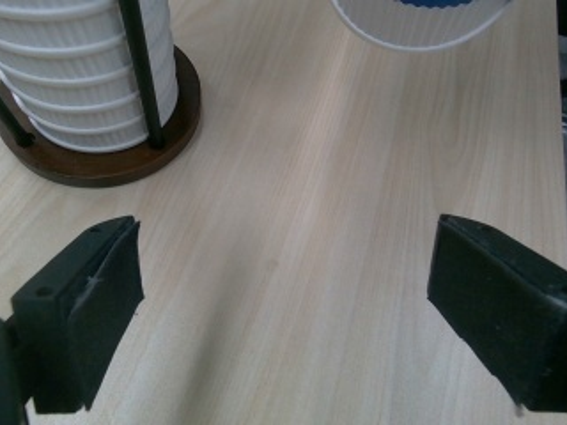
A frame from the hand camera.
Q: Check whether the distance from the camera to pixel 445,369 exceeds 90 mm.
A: yes
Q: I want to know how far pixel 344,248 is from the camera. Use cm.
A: about 20 cm
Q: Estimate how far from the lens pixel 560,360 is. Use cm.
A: about 7 cm
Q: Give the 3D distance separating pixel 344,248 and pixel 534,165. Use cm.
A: about 14 cm
